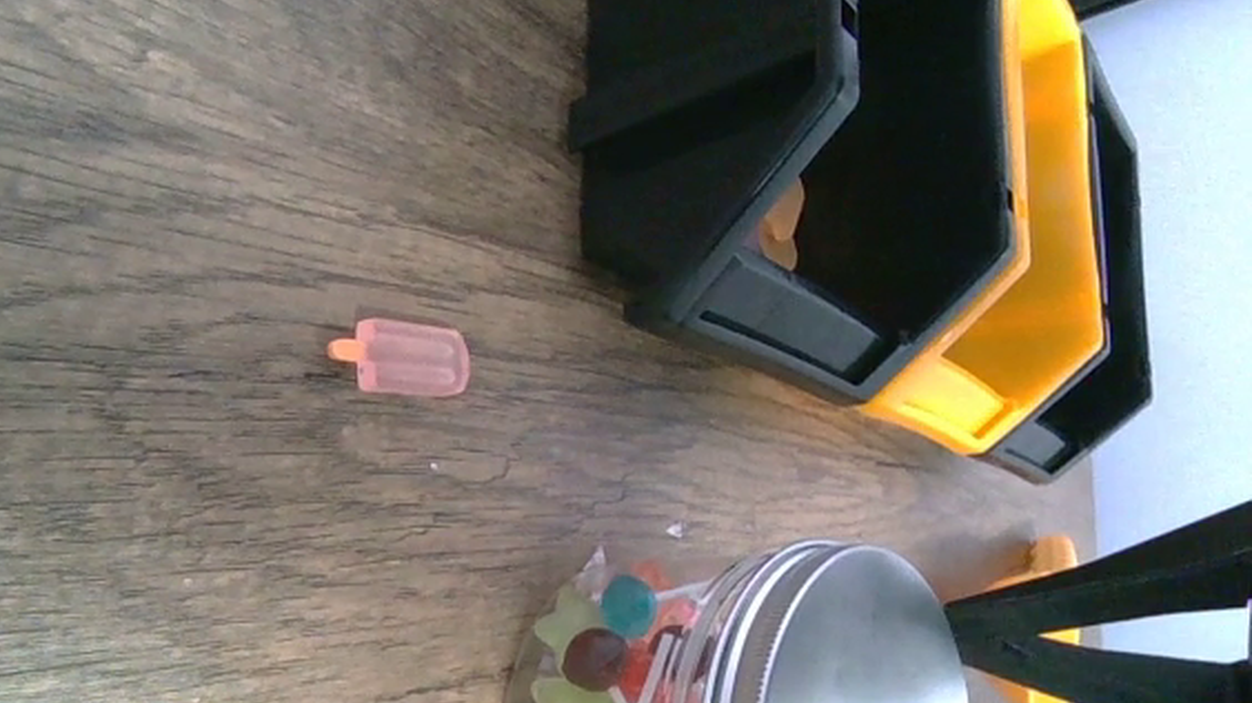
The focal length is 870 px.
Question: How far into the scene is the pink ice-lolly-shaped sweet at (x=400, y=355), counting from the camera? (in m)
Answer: 0.182

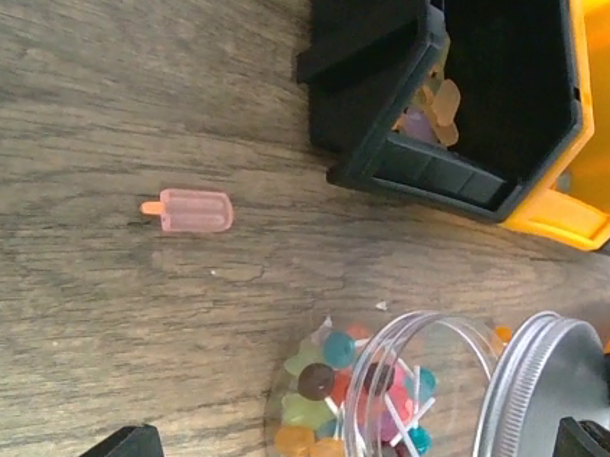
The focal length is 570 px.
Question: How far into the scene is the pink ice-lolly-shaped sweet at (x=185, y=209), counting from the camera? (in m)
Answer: 0.203

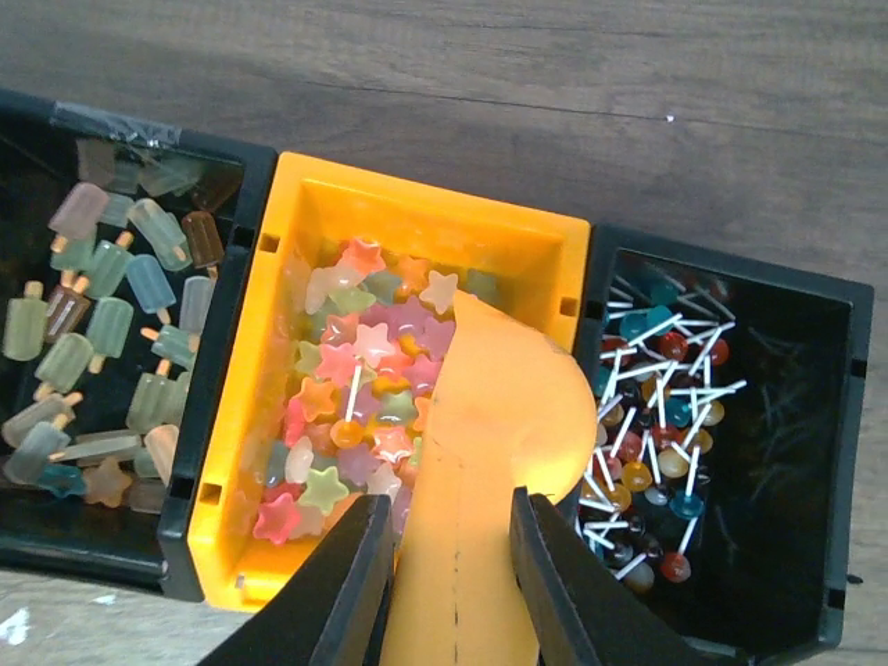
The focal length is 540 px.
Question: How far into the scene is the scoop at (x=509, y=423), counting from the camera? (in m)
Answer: 0.130

